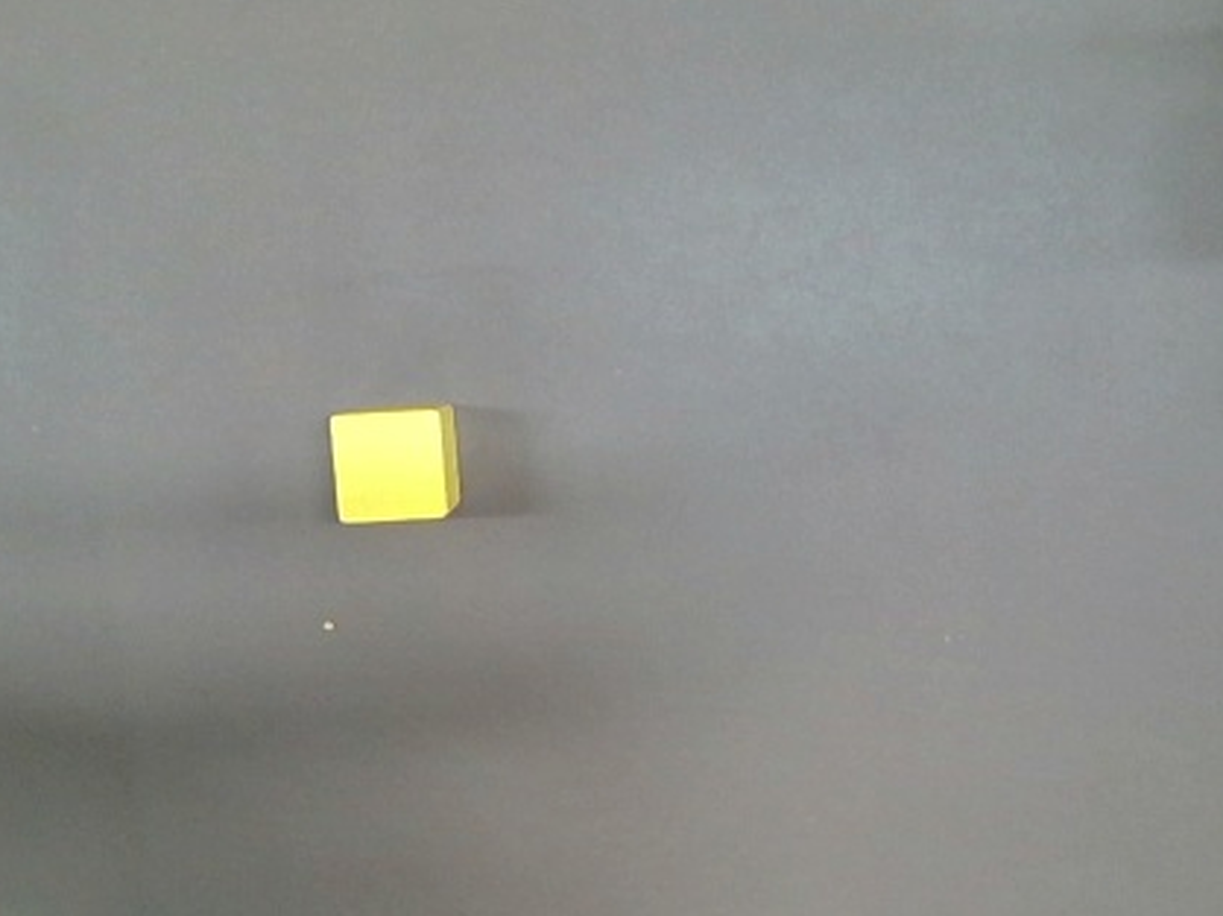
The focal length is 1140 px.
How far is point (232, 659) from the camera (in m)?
0.580
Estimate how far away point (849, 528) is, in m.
0.562
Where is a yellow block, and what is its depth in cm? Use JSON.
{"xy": [396, 458], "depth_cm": 50.2}
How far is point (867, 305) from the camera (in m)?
0.544
